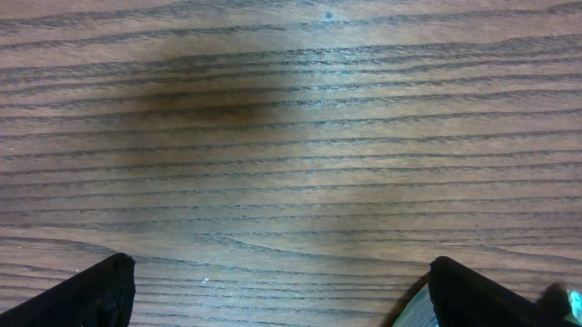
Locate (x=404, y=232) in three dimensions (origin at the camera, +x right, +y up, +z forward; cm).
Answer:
(5.7, -3.5, 14.6)

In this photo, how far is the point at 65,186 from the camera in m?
0.127

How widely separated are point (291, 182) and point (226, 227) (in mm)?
37

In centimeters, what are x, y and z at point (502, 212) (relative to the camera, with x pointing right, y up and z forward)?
(10.8, -2.5, 14.8)

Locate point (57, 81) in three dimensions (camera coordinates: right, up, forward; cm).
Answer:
(-9.4, 3.3, 11.9)

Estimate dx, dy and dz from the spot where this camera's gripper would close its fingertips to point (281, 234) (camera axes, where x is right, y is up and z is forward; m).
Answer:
(-0.003, 0.000, 0.046)

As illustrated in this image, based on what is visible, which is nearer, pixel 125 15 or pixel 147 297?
pixel 125 15

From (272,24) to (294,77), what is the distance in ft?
0.075

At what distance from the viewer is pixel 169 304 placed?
0.143 m

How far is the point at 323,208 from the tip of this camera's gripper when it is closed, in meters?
0.049

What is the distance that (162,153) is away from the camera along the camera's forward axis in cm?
12.8

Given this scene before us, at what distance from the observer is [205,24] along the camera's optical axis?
0.392 feet

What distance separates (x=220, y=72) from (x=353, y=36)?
5.8 centimetres

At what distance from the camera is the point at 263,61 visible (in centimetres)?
12.4

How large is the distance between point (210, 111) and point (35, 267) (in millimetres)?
108

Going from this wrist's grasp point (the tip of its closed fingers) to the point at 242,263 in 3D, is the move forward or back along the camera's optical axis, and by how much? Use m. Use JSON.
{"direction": "forward", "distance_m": 0.047}

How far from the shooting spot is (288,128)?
0.429ft

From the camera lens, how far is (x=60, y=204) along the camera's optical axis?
0.129 meters

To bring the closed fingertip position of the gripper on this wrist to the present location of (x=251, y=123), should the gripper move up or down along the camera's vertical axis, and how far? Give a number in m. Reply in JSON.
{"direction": "up", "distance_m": 0.052}

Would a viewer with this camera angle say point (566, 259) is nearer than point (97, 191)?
No

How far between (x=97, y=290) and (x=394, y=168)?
121mm

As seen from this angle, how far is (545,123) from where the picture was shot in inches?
5.53

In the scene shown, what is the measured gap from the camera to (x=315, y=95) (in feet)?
0.423

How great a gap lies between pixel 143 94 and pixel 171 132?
0.062 feet
